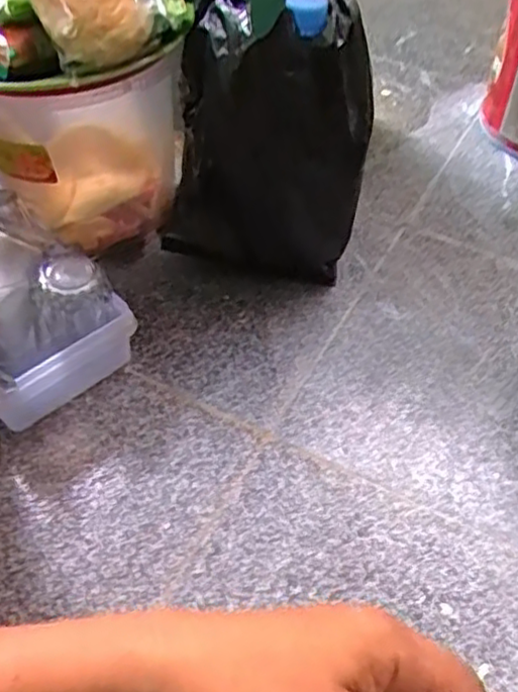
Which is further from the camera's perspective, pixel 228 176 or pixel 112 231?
pixel 112 231

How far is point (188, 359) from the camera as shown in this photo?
61.6cm

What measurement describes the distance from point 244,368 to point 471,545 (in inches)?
9.33

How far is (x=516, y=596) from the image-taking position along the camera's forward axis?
47.5cm

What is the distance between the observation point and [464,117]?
2.832 ft

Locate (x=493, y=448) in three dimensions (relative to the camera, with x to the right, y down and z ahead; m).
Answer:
(0.188, 0.082, 0.551)

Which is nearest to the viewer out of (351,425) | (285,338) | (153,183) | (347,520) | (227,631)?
(227,631)

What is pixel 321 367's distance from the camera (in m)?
0.61

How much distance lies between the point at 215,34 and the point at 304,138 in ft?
0.34

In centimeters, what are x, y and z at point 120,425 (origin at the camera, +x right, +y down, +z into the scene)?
(-11.4, 6.6, 57.2)

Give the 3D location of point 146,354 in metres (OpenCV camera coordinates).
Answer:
(-0.100, 0.007, 0.619)

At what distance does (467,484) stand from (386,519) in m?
0.07

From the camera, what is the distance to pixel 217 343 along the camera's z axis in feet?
2.05

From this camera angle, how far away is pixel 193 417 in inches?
22.60

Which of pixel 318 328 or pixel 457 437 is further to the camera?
pixel 318 328

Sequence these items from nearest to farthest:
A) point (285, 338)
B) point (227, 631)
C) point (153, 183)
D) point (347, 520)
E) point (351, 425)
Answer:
point (227, 631) < point (347, 520) < point (351, 425) < point (285, 338) < point (153, 183)

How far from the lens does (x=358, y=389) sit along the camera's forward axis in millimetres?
594

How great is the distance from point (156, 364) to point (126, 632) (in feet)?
1.22

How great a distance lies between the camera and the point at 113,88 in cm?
55.9

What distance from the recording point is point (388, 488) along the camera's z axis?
1.741ft

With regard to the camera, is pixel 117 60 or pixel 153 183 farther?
pixel 153 183

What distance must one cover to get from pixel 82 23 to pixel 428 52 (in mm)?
588

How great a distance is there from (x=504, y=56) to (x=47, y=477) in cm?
64.2
